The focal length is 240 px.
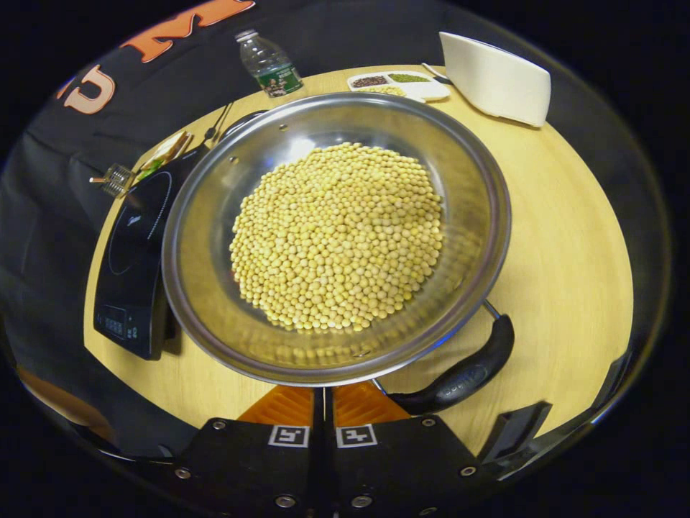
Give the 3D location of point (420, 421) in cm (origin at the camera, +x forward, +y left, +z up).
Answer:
(6.4, -3.1, -6.6)

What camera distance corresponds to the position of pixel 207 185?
8.15 inches

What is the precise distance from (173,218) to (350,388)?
22.3 centimetres

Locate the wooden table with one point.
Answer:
(563, 237)

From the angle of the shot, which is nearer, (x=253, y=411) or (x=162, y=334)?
(x=253, y=411)

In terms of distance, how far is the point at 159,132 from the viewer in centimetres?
51.4

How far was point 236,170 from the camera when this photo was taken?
22.0 cm

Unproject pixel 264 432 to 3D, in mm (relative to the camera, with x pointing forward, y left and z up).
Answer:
(57, 26, -68)

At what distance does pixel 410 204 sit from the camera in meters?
0.19

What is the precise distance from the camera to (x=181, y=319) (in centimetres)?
13.9

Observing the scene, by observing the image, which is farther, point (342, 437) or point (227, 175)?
point (227, 175)

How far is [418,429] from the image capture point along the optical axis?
6.0cm

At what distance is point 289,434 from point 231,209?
237 mm

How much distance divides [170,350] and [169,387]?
0.06 meters

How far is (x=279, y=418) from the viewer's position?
7.4 cm

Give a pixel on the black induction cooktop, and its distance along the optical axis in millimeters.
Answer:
(136, 244), 234 millimeters

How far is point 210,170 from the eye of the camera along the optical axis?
0.665ft

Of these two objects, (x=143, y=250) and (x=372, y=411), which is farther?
(x=143, y=250)

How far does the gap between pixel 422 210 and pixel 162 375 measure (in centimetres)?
38.0
